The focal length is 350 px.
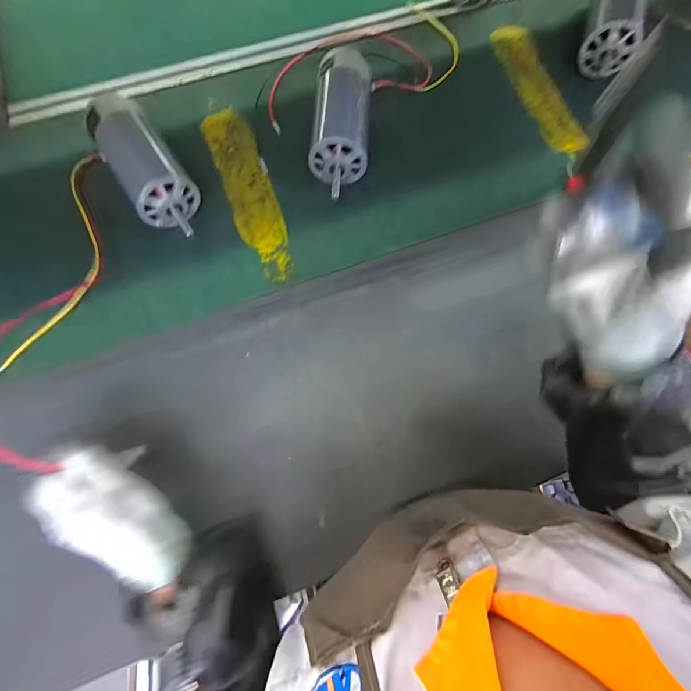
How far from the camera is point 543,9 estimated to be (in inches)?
25.11

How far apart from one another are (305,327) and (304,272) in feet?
0.26

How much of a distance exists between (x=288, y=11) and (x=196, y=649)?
3.378 ft

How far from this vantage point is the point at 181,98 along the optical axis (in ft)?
1.83

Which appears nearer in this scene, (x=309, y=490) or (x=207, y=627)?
(x=207, y=627)

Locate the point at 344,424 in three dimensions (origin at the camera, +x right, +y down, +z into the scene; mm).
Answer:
(-1, 97, 427)

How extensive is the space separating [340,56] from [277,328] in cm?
38.9

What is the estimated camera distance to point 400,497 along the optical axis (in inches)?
16.21

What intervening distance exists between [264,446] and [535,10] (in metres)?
0.89

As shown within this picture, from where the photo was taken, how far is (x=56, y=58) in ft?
1.97

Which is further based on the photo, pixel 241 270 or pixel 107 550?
pixel 241 270

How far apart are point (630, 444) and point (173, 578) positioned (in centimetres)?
39.6

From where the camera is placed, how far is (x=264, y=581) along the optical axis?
14.65 inches

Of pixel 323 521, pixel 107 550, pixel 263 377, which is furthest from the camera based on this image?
pixel 263 377

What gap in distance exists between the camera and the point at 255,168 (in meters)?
0.53

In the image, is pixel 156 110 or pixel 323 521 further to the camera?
pixel 156 110

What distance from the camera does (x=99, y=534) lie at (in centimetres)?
28.4

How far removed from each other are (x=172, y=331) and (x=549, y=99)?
2.297 feet

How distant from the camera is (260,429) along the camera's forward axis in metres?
0.42

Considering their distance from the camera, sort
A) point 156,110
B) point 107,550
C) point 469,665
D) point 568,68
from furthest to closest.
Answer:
point 568,68
point 156,110
point 107,550
point 469,665

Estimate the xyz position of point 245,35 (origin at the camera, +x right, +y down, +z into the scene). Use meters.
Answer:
(-0.204, -0.634, 0.716)

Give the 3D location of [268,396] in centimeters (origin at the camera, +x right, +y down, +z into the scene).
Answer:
(-9.5, 6.3, 43.2)

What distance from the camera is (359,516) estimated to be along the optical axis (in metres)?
0.40
